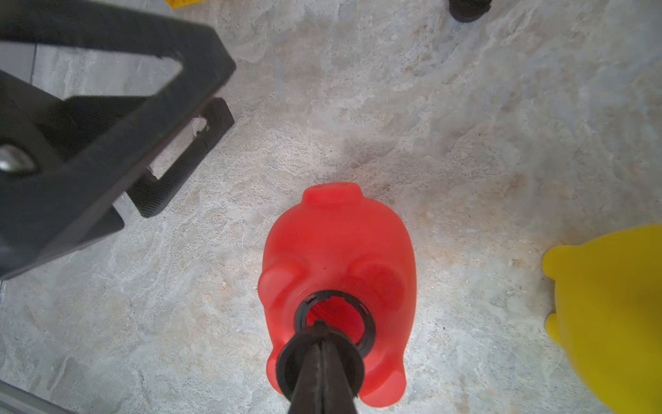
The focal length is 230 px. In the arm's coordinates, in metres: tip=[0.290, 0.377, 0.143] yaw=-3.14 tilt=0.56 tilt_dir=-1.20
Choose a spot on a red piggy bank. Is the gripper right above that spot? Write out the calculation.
Red piggy bank: at (339, 266)
Going straight down, the gripper lands at: (350, 284)
Offset right in the image ≈ 0.004 m
Offset up in the image ≈ 0.030 m
Image right, in the arm's axes = (cos(yaw), sin(yaw)) = (cos(-3.14), sin(-3.14)) = (-1.000, -0.002)
Image up, in the arm's axes = (-sin(yaw), cos(yaw)) = (0.002, -1.000)
Move = offset right × image right + offset up × image up = 0.004 × (-1.000, -0.002) + 0.030 × (0.002, -1.000) = (-0.004, -0.030) m
New position = tip + move = (0.290, 0.377) + (-0.004, -0.030) = (0.286, 0.347) m
Distance to move = √((-0.004)² + (-0.030)²) = 0.030 m
Lined up (within 0.02 m)? 0.030 ≥ 0.02, so no
